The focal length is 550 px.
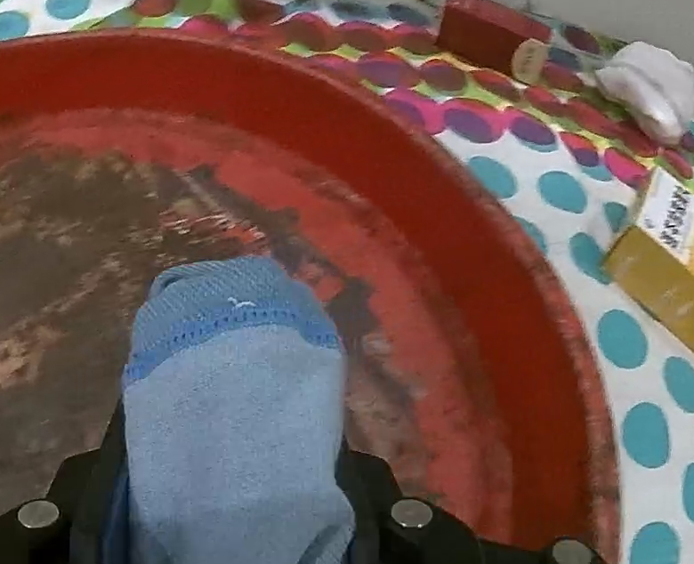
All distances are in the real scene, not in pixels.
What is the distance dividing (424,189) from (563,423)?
0.09 m

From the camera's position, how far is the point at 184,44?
0.635 ft

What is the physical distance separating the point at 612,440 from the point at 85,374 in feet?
0.50

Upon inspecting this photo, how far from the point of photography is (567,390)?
0.461 feet

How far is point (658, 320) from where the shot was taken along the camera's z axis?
0.20 meters

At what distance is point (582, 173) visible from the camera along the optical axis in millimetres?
245

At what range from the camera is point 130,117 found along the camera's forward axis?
0.702ft

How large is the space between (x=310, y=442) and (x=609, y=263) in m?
0.17

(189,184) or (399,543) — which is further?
(189,184)

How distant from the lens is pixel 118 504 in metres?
0.08

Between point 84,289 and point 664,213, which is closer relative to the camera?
point 84,289

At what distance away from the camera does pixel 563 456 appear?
0.14 m

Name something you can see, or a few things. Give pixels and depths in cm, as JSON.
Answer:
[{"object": "light blue sock", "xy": [237, 467], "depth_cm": 7.8}, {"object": "worn red tray", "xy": [15, 67], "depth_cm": 18.7}]

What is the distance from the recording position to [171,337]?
92 millimetres

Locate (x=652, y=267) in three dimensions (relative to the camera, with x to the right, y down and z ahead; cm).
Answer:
(12.3, -0.5, 19.4)

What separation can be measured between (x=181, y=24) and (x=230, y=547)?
0.816ft

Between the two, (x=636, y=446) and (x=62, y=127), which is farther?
(x=62, y=127)

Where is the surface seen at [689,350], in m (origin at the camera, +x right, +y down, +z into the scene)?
(0.148, 0.029, 0.199)
